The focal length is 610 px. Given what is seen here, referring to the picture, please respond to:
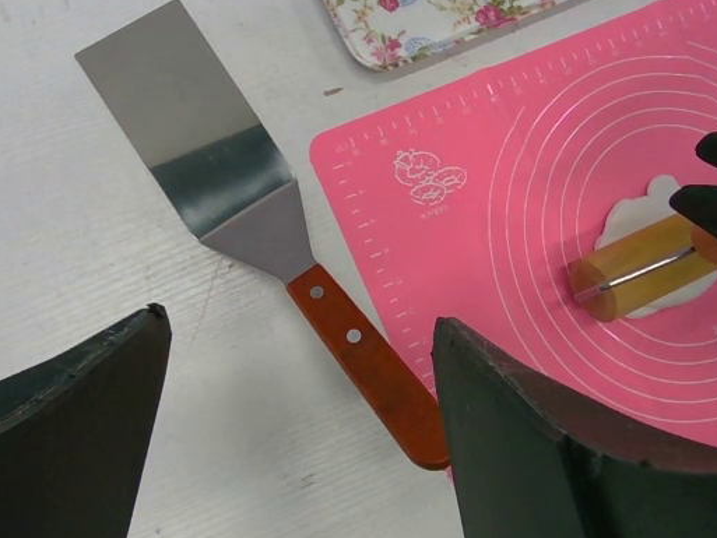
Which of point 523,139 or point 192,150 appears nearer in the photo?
point 192,150

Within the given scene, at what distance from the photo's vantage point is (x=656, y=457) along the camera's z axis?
6.8cm

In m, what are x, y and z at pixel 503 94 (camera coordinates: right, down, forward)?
(0.092, -0.111, 0.390)

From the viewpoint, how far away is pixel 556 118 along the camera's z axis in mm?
397

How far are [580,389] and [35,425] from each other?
35.6 cm

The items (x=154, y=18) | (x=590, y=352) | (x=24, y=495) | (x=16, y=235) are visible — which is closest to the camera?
(x=24, y=495)

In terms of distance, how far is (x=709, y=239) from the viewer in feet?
0.94

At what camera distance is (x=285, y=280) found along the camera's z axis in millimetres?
314

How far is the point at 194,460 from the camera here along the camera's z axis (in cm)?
33.5

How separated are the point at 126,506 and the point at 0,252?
26.1 cm

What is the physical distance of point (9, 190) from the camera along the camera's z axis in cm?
32.8

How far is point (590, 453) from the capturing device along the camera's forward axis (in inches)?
2.76

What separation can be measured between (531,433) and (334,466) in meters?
0.28

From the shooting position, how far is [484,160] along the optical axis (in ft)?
1.26

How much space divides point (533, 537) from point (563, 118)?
0.36 m

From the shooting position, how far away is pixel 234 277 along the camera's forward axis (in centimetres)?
34.8

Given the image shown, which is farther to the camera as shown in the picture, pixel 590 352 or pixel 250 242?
pixel 590 352

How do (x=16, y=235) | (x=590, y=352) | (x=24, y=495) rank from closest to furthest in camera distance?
(x=24, y=495) < (x=16, y=235) < (x=590, y=352)

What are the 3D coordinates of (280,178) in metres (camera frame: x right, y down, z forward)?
(-0.047, -0.054, 0.358)

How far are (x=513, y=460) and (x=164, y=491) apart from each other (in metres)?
0.29

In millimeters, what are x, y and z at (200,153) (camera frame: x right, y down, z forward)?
(-94, -68, 351)

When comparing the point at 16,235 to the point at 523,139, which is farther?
the point at 523,139

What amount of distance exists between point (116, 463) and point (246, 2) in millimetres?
322
